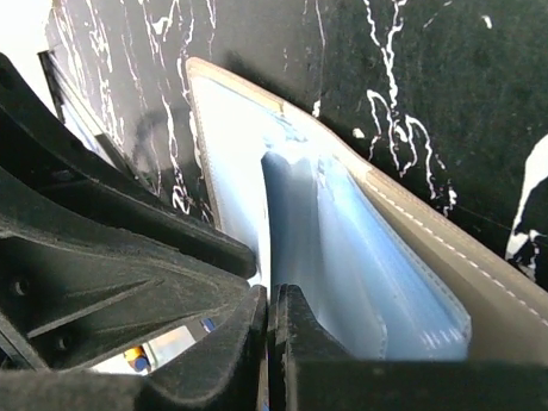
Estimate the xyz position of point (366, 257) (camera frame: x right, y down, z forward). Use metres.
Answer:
(0.024, 0.014, 0.121)

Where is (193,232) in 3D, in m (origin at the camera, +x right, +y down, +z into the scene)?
(-0.031, 0.011, 0.181)

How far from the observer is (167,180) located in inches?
11.73

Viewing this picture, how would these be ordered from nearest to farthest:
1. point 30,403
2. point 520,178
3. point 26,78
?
point 30,403, point 520,178, point 26,78

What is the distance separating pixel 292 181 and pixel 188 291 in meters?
0.063

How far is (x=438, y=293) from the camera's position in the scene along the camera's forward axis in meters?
0.104

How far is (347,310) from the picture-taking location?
0.134m

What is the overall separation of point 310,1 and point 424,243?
6.6cm

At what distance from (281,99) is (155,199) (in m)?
0.068

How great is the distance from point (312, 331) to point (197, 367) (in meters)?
0.029

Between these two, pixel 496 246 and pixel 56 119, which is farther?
pixel 56 119

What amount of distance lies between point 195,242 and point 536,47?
13.6 centimetres

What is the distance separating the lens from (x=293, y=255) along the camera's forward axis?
146mm

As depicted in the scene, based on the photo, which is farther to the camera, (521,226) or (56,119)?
(56,119)

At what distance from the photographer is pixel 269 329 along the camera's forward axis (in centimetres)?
10.6

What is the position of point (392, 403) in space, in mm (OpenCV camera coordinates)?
(8, 14, 31)

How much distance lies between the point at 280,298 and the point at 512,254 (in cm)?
6.0

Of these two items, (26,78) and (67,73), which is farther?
(26,78)

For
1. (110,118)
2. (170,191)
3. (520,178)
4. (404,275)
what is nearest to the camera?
(520,178)

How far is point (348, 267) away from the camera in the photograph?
12.8cm

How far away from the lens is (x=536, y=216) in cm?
8.2

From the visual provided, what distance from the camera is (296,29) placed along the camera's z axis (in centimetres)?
12.9

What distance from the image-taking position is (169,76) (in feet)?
0.756
